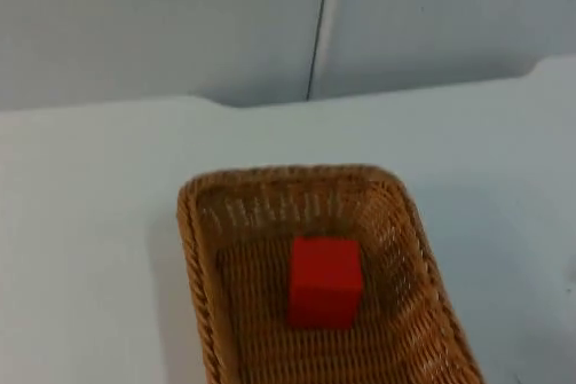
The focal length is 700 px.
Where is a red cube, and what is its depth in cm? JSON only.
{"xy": [326, 263], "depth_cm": 52.1}
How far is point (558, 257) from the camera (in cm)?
64.1
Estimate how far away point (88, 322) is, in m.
0.546
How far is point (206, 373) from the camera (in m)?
0.461
